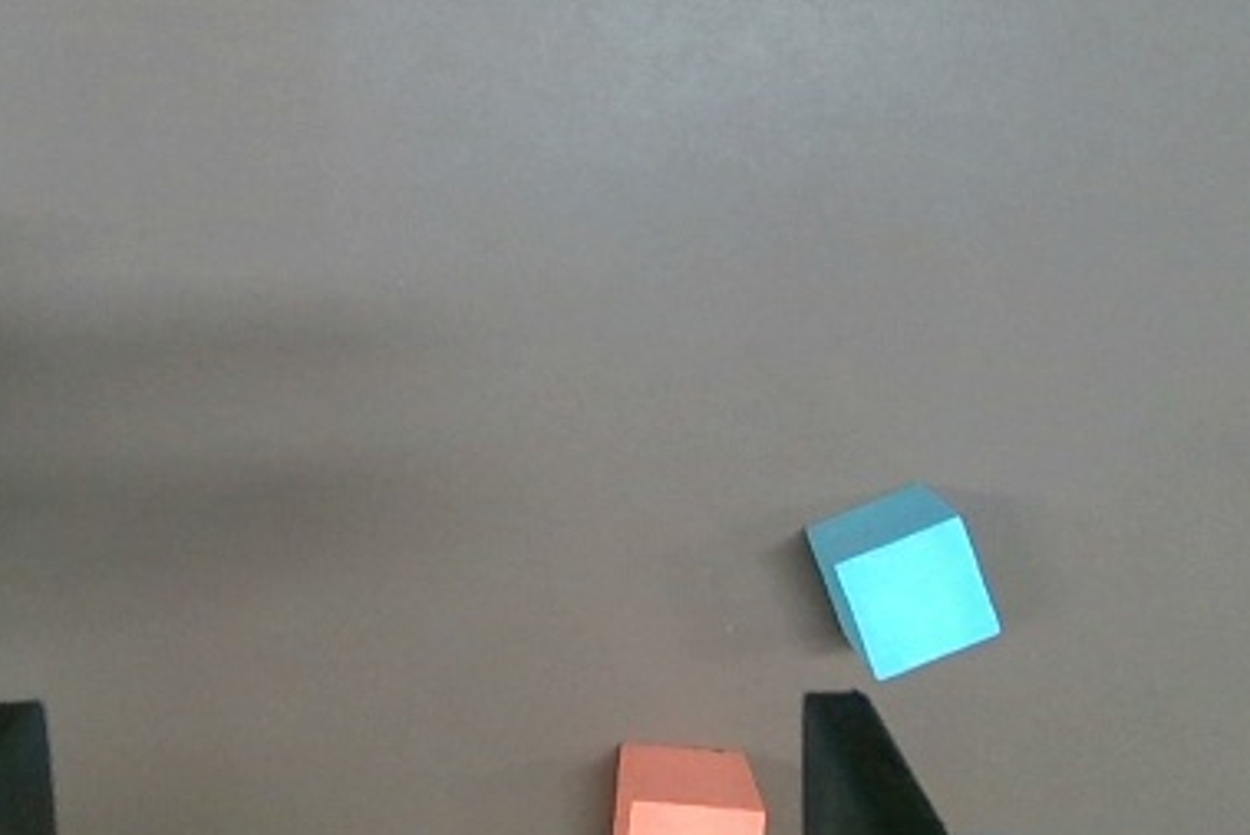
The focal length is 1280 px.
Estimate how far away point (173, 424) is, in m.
0.61
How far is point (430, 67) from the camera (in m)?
0.60
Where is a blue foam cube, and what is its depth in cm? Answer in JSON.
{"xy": [898, 569], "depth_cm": 57.5}
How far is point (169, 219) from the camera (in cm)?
60.6
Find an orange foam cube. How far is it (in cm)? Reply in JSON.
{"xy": [687, 826], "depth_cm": 58.2}
